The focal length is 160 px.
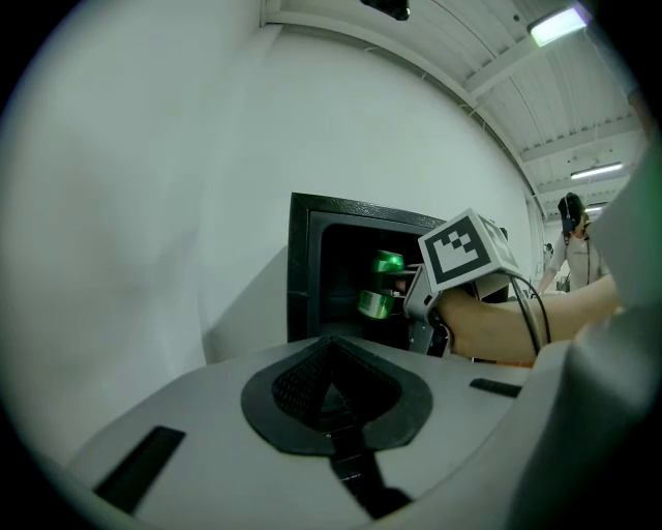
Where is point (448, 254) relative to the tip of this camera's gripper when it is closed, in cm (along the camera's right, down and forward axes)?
(10.2, -6.0, 1.5)

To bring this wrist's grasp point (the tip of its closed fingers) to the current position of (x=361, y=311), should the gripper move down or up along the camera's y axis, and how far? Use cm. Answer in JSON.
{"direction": "down", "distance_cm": 3.5}

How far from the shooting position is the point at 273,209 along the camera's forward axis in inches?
19.77

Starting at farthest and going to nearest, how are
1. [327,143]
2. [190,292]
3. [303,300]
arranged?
[327,143] > [190,292] > [303,300]

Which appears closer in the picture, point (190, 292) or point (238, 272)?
point (190, 292)

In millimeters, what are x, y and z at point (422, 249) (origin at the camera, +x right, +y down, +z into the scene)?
(97, -12, 150)

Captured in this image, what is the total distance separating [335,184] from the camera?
56.6cm

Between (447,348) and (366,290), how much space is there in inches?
5.81

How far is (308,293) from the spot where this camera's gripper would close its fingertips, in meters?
0.064

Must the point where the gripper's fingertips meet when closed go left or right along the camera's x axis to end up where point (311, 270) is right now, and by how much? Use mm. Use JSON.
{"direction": "left", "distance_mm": 27}

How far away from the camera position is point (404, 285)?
0.180 meters

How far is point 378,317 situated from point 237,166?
63.3 centimetres

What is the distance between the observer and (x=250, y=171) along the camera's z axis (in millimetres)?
476

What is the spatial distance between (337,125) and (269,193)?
1.481 feet

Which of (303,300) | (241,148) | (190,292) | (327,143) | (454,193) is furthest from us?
(454,193)

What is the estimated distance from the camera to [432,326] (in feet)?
0.475

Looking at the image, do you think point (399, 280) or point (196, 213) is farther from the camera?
point (196, 213)

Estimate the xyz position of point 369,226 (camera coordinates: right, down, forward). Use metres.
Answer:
(0.048, -0.043, 0.185)

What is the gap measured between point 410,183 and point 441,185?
0.876 feet

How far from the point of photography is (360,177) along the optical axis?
0.597 metres

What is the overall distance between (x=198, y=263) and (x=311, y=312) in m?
0.449

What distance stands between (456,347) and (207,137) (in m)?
0.855

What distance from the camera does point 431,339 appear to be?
14.6cm

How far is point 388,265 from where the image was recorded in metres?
0.240

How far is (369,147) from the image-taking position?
0.615 metres

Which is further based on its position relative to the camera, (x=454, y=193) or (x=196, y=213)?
(x=454, y=193)

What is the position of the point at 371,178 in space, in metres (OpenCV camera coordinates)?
(0.178, -0.354, 0.612)
